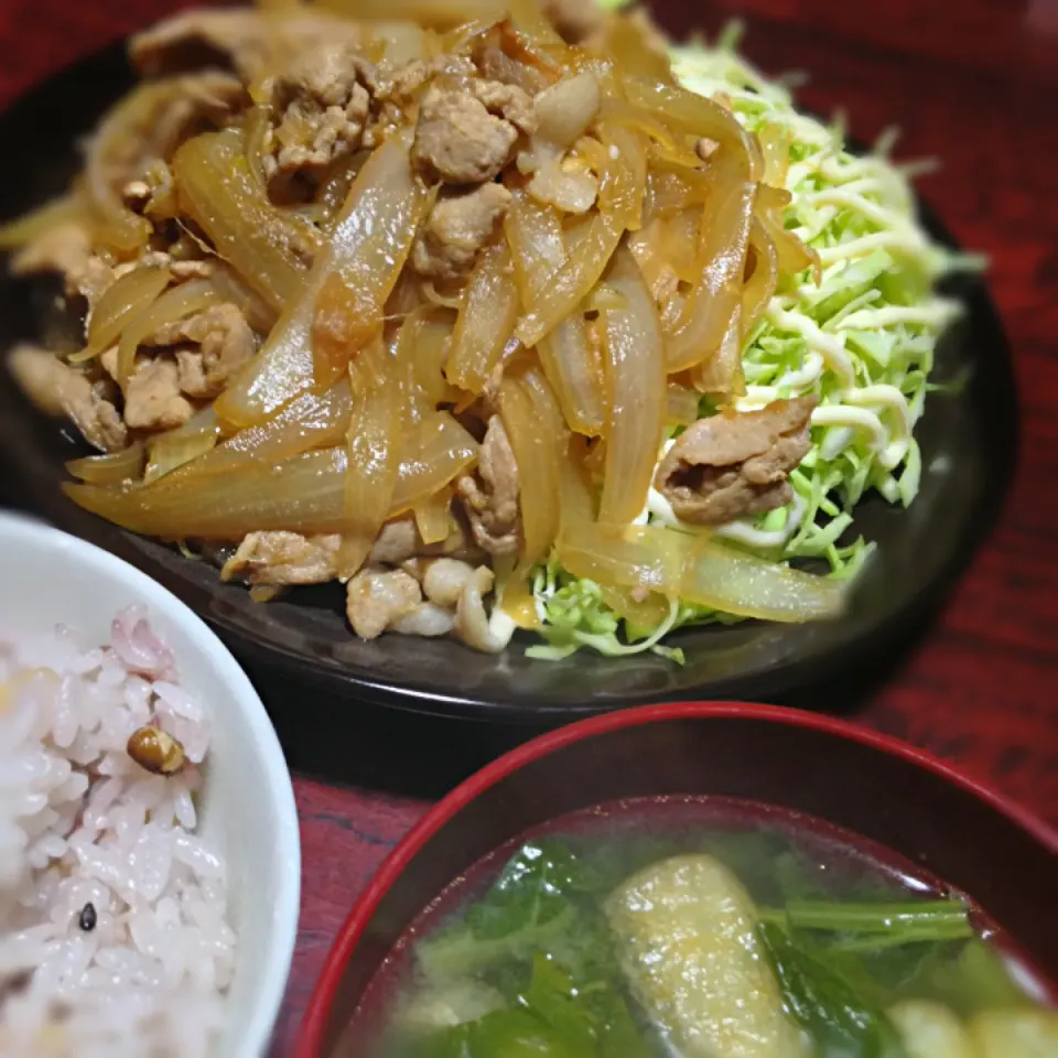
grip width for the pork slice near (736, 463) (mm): 18
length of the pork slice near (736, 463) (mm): 30
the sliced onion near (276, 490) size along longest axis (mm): 67
